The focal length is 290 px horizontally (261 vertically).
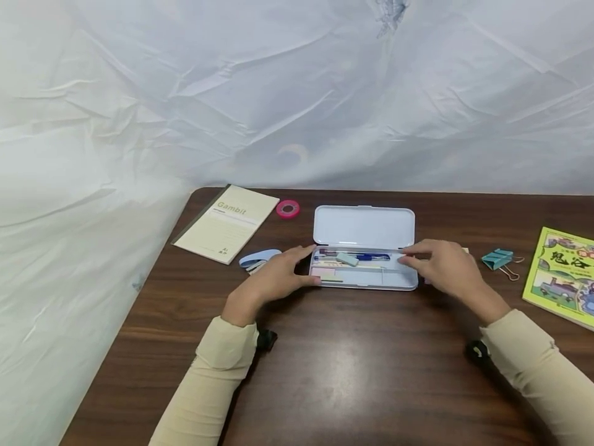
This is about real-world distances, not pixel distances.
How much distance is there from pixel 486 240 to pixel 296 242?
15.29 inches

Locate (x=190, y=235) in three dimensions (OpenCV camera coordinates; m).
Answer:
(-0.222, 0.030, 0.639)

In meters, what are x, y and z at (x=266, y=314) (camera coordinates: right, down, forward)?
(-0.054, 0.181, 0.520)

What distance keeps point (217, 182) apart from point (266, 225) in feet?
0.626

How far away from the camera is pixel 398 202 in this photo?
0.670 metres

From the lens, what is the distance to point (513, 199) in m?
0.642

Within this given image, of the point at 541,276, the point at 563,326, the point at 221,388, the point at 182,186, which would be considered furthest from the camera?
the point at 182,186

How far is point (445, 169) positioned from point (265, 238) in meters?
0.431

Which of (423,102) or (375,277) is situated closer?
(423,102)

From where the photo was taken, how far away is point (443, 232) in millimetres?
565

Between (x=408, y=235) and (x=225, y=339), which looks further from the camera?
(x=408, y=235)

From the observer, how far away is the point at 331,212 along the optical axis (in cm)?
57.5

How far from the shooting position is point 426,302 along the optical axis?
1.599 ft

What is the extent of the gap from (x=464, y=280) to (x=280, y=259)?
285mm

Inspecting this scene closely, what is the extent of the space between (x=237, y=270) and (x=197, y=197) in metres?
0.256

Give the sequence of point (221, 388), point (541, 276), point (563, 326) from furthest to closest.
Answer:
point (541, 276) → point (563, 326) → point (221, 388)

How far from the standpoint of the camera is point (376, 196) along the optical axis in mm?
704

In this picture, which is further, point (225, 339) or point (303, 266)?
point (303, 266)

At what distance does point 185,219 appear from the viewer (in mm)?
682

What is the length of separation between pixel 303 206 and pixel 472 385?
1.606ft

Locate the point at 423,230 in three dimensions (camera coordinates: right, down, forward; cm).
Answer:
(26.6, 1.8, 57.5)

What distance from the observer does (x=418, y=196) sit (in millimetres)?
680

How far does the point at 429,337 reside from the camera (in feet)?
1.466
